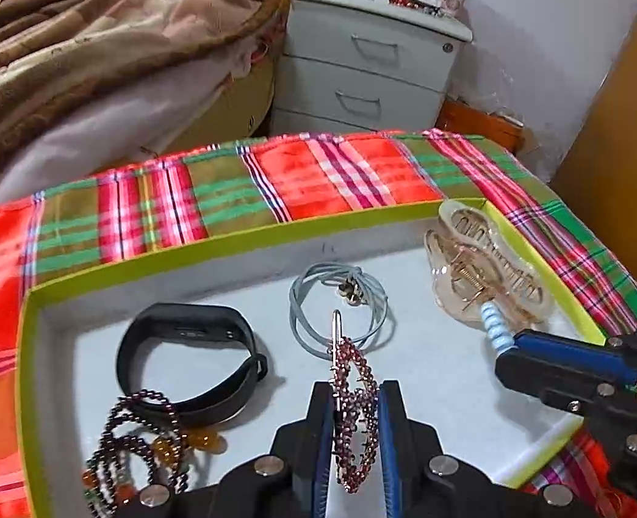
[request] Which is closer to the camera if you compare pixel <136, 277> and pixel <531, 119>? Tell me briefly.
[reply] Pixel <136, 277> is closer to the camera.
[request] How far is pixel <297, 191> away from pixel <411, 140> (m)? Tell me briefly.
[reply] They're about 0.152 meters apart.
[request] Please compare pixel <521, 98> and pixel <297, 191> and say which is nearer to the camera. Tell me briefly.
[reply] Pixel <297, 191>, it seems.
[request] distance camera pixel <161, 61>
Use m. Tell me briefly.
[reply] About 0.431 meters.
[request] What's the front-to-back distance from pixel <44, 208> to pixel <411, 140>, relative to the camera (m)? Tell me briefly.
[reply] Roughly 0.134 meters farther from the camera.
